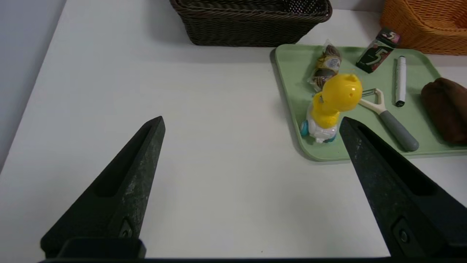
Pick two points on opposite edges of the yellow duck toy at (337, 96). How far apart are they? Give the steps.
Real size ≈ 11.1 cm
Edges: (311, 136), (353, 74)
Size in pixels = √((353 - 311)² + (136 - 74)²) = 75 px
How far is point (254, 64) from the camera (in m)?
0.475
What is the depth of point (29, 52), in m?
0.386
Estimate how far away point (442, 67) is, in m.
0.565
